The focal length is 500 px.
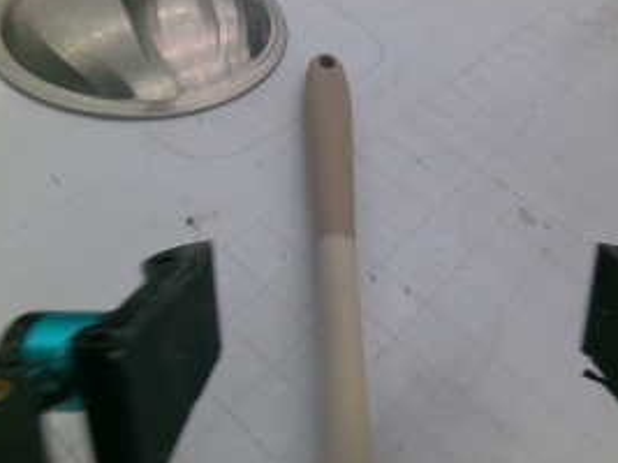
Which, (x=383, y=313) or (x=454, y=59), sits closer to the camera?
(x=383, y=313)

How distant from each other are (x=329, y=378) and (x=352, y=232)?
0.195 feet

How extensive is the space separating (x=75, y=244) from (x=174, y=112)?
0.252 feet

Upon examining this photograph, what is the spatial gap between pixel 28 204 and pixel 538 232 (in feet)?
0.684

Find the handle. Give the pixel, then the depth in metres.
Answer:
(336, 258), 0.189 metres

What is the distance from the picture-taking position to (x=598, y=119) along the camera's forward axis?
26.9 centimetres

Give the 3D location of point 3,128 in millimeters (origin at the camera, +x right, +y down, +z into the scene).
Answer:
(-127, -43, 221)

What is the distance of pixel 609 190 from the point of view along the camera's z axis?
0.236 m

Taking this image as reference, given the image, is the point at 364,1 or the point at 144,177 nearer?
the point at 144,177

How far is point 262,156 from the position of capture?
0.740ft

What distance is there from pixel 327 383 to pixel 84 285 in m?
0.091

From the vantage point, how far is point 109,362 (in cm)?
6.6

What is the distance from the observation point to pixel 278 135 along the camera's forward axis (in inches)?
9.22

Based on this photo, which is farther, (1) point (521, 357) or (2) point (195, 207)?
(2) point (195, 207)

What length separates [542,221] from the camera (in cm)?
22.0

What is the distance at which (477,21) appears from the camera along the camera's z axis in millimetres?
313

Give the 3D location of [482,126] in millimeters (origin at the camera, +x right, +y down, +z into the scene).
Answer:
(90, -54, 254)

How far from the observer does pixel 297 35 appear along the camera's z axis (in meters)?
0.283
